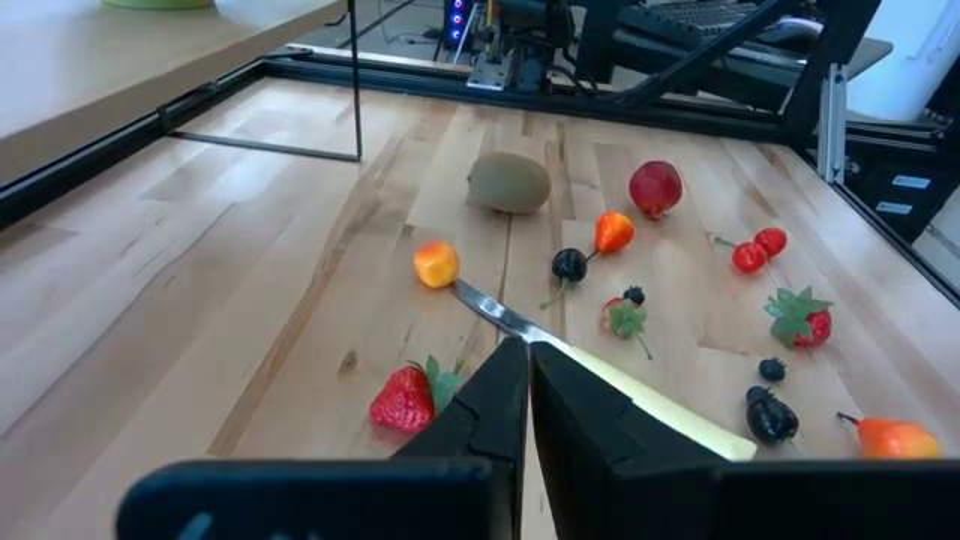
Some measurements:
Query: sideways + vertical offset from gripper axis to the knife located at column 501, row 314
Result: 0.1 cm to the right and 7.8 cm down
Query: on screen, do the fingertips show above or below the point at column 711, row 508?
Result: Above
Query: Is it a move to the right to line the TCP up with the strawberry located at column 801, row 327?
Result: Yes
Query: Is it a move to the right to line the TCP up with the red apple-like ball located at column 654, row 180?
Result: Yes
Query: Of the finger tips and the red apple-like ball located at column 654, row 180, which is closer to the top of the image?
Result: The red apple-like ball located at column 654, row 180
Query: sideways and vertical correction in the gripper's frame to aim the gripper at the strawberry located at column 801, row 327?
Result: 19.9 cm to the right and 8.6 cm down
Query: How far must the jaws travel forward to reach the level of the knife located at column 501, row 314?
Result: Around 19.6 cm
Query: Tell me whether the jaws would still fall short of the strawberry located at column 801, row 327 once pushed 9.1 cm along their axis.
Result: Yes
